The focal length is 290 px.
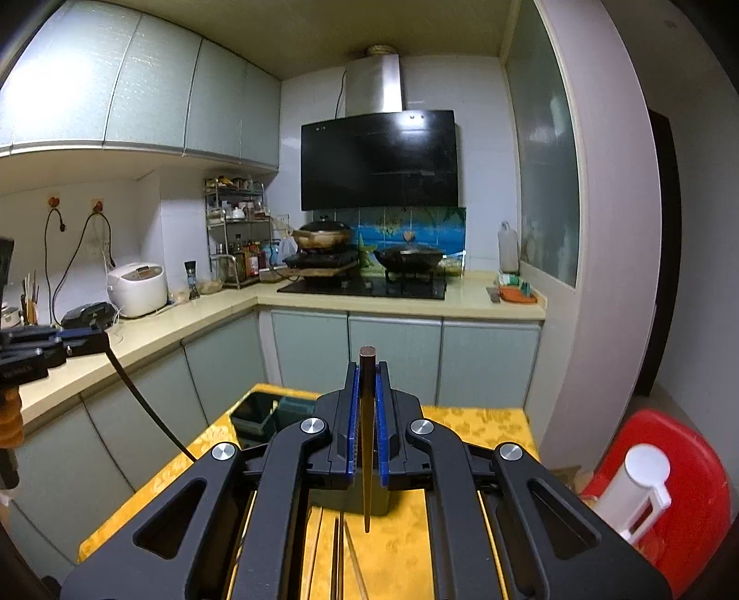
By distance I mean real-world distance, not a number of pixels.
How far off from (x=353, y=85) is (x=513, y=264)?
51.39 inches

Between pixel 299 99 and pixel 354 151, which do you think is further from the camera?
pixel 299 99

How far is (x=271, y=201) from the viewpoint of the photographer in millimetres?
1670

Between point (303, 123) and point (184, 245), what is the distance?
102.2 centimetres

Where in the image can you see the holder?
(263, 416)

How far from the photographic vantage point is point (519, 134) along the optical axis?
1108 millimetres

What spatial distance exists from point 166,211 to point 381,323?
3.683 ft

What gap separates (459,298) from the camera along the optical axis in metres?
1.084

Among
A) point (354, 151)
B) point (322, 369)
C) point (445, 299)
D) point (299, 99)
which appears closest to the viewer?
point (445, 299)

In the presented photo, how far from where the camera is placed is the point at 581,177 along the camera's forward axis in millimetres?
537

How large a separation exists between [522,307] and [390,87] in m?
1.286

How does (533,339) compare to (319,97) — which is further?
(319,97)

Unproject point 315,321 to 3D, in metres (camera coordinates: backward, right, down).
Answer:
(-1.157, -0.210, 0.074)

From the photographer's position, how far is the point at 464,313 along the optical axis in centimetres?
97.5

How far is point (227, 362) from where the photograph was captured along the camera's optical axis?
3.436ft

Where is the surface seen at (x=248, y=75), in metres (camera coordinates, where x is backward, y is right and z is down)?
(-1.135, -0.681, -1.304)

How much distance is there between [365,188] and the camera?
137.7 centimetres

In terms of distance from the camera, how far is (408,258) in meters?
1.136
